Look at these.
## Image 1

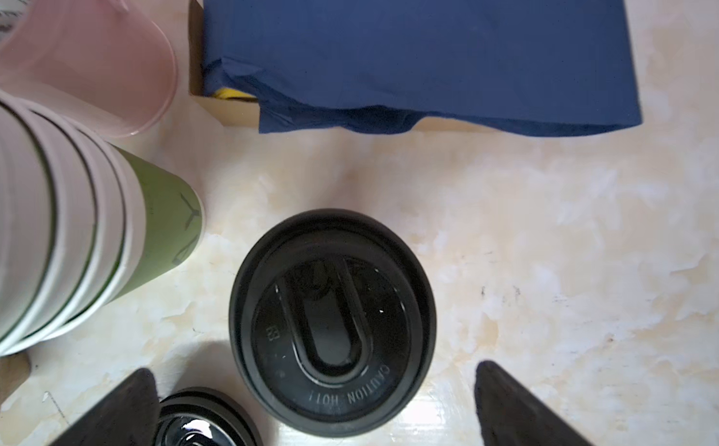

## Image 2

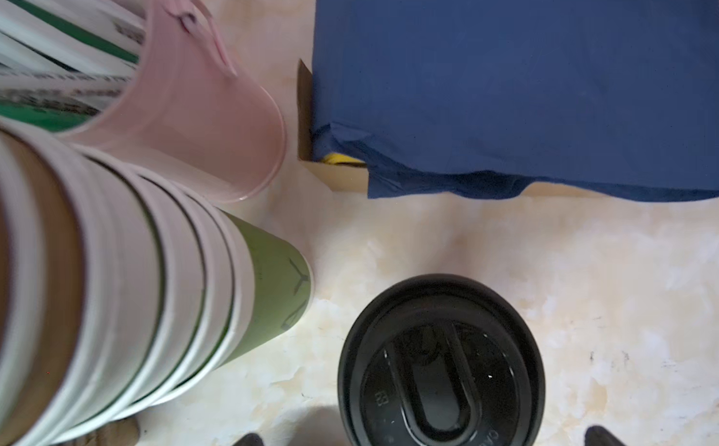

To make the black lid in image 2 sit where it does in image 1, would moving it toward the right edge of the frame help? no
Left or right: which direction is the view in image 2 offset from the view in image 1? left
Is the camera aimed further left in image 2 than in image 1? yes
